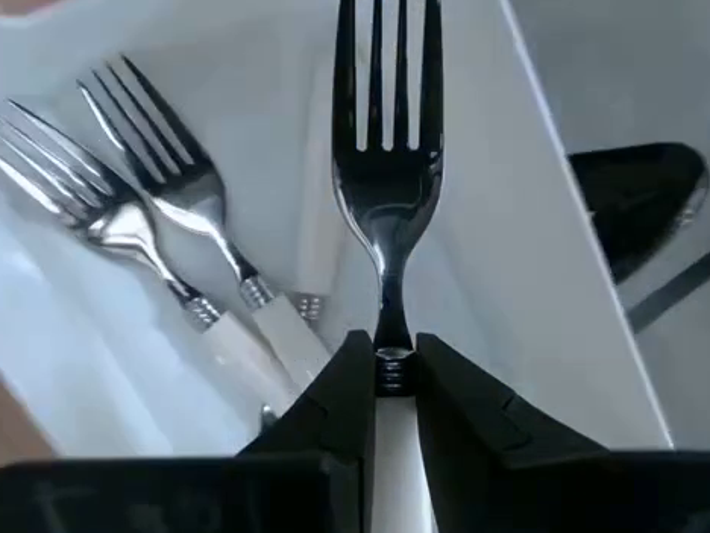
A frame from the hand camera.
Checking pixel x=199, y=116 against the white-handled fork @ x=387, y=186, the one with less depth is the white-handled fork @ x=387, y=186.
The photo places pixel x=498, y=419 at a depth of 7 centimeters.
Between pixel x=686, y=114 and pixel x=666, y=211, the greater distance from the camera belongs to pixel x=686, y=114.
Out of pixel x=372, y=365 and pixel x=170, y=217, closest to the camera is pixel x=372, y=365.
